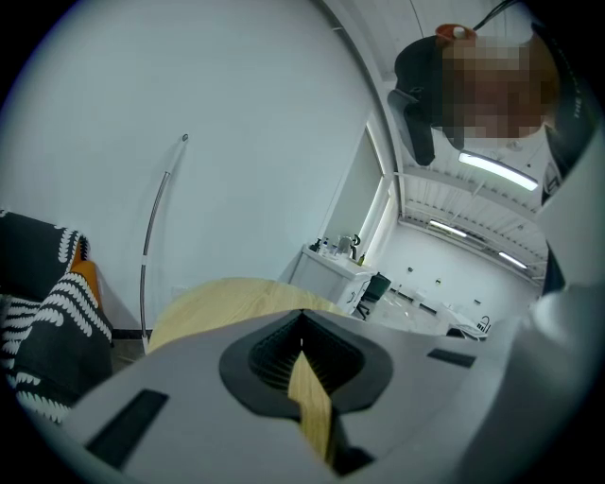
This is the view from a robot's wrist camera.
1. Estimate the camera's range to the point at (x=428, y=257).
365.4cm
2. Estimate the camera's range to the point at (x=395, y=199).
298.3cm
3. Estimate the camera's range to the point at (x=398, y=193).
296.8cm
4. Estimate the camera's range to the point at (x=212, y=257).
65.9cm
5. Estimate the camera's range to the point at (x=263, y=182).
73.1cm
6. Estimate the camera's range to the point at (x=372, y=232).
249.3cm
